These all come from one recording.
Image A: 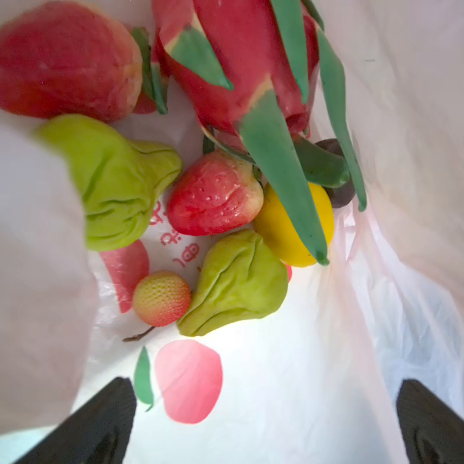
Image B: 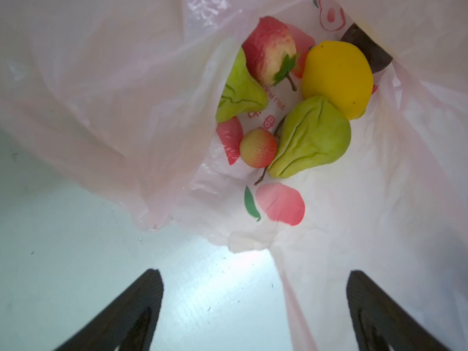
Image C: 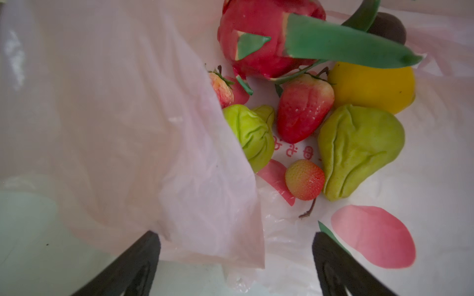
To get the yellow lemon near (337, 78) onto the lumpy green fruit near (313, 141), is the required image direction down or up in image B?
down
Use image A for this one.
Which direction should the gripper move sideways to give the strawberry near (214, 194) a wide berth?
right
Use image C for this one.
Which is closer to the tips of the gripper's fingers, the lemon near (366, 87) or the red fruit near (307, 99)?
the red fruit
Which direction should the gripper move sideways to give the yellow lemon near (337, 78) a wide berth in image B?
left
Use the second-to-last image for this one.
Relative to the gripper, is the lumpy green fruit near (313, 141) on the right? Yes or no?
yes
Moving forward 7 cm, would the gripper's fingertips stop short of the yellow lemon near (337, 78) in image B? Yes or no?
yes
